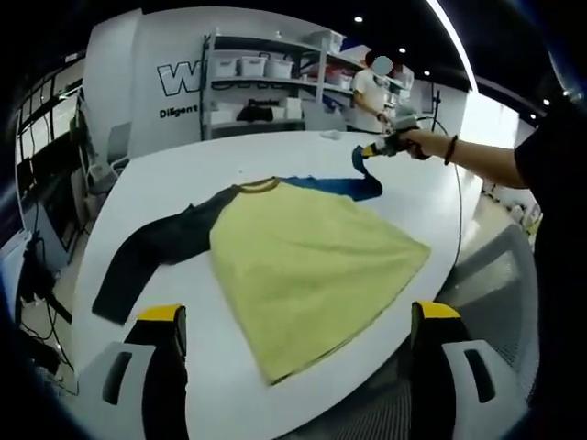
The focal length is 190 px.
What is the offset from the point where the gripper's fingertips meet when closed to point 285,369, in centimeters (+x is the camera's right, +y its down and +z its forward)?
(-1.0, 11.0, 3.9)

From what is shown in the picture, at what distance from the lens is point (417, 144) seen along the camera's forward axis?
353 millimetres

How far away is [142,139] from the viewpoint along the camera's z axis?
1731 mm

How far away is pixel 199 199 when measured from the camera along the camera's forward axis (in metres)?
0.430

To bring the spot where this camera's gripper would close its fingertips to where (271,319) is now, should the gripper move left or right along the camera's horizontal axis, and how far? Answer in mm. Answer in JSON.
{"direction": "left", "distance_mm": 30}

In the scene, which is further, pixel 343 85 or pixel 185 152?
pixel 343 85

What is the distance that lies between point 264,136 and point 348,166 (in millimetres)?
606

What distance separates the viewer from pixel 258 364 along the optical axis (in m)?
0.166

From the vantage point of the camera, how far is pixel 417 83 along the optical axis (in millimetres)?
3922

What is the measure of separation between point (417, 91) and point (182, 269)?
6.468 meters

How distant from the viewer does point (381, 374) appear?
0.156m

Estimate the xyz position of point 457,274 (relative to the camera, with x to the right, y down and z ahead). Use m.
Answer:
(0.319, 0.109, 0.281)

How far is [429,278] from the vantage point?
0.915 ft

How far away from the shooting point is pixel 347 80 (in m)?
2.467

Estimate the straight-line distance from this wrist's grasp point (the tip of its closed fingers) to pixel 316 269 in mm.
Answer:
167

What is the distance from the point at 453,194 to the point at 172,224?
981 mm

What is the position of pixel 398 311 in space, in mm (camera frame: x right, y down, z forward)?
(144, 130, 229)

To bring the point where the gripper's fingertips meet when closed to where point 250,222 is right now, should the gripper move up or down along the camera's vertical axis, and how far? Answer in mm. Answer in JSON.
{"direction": "up", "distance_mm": 46}

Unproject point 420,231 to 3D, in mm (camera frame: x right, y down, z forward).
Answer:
(289, 27, 393)

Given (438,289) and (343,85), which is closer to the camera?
(438,289)

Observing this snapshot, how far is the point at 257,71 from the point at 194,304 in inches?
91.97

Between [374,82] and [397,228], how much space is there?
67.94 inches

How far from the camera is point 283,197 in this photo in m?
0.454

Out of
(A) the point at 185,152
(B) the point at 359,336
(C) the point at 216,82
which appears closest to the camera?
(B) the point at 359,336

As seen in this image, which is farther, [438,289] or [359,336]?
[438,289]

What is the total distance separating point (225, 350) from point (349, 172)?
2.065 ft

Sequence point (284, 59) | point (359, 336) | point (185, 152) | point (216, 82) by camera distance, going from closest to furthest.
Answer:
point (359, 336) → point (185, 152) → point (216, 82) → point (284, 59)
